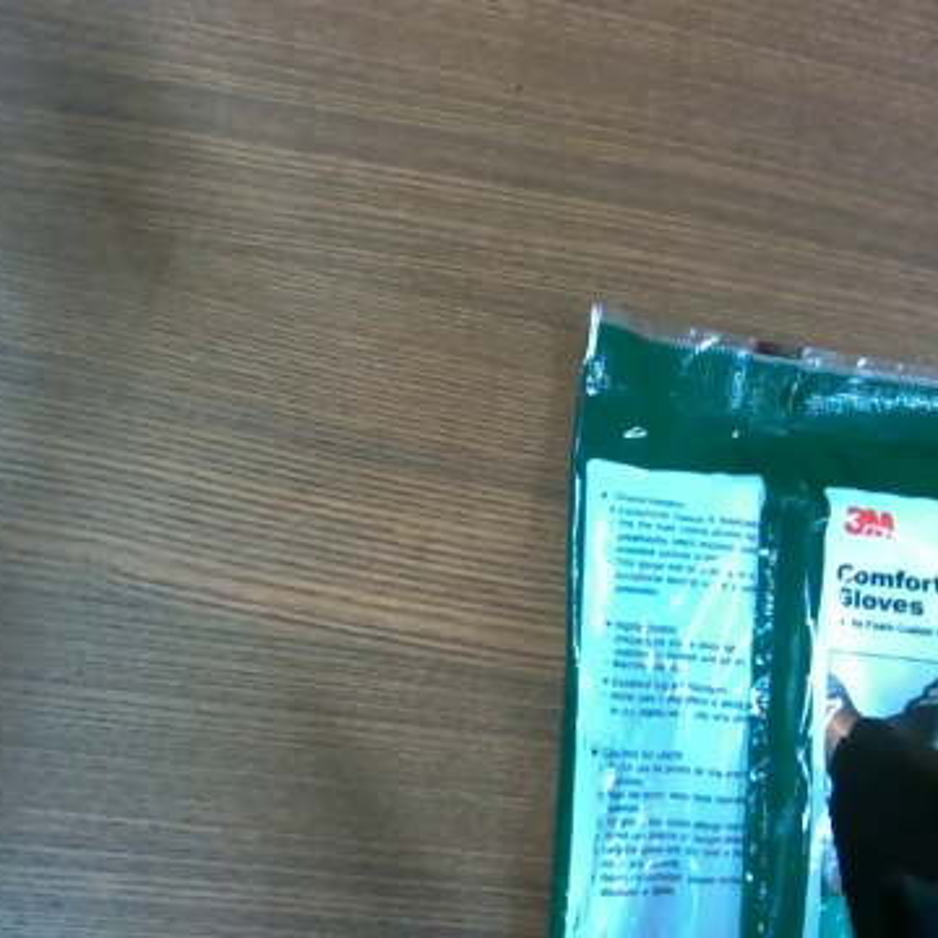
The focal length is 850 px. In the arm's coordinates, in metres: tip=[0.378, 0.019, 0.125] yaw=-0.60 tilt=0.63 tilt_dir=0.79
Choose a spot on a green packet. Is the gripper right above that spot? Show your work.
Green packet: pixel (782, 574)
Spot straight below the gripper: (332, 678)
Gap right in the image ≈ 0.125 m
Gap up in the image ≈ 0.030 m
Image right, in the arm's axes = (cos(yaw), sin(yaw)) = (cos(-0.60), sin(-0.60)) = (0.825, -0.565)
Image up, in the arm's axes = (-sin(yaw), cos(yaw)) = (0.565, 0.825)
Move = gap right × image right + gap up × image up = 0.125 × (0.825, -0.565) + 0.030 × (0.565, 0.825) = (0.120, -0.046) m
New position = tip + move = (0.378, 0.019) + (0.120, -0.046) = (0.498, -0.027) m
Distance to move = √(0.120² + (-0.046)²) = 0.129 m
Lined up (within 0.02 m)? 0.129 ≥ 0.02, so no
